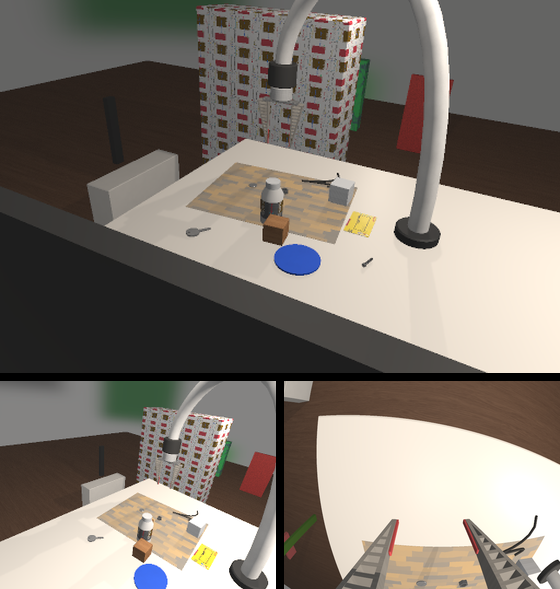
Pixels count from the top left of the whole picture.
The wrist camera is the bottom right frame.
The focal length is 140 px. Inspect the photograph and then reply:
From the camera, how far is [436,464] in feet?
0.50

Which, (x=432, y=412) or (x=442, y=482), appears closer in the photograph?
(x=442, y=482)

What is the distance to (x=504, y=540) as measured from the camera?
194 mm

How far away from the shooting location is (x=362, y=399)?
2.938ft

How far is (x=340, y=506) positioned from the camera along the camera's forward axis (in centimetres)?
17.1

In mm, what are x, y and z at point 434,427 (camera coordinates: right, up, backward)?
(12, 59, -139)

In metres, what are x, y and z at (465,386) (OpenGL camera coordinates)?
(0.327, 0.739, -0.867)

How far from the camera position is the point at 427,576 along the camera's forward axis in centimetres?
21.9

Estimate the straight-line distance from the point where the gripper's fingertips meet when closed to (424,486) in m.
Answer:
0.05

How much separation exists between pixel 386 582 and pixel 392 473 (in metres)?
0.22

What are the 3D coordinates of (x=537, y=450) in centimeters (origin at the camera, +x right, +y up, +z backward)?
(111.1, 33.2, -101.7)

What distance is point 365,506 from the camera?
170 mm

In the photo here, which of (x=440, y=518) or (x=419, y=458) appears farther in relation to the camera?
(x=440, y=518)

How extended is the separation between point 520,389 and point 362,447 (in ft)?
4.58

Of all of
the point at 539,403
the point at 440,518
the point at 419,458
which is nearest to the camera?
the point at 419,458

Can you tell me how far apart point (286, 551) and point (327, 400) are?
1.35 metres

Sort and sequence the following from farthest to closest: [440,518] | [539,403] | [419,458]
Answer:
[539,403] > [440,518] > [419,458]

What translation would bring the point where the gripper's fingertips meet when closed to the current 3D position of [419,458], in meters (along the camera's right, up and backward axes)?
(-0.011, 0.062, -0.022)

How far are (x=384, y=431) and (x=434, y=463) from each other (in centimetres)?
6.4

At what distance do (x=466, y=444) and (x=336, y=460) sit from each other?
6.02 inches

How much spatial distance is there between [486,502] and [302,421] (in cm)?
155.4

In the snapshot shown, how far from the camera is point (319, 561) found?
1550 millimetres

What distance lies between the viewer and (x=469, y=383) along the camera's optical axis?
2.805ft

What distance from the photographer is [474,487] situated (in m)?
0.16
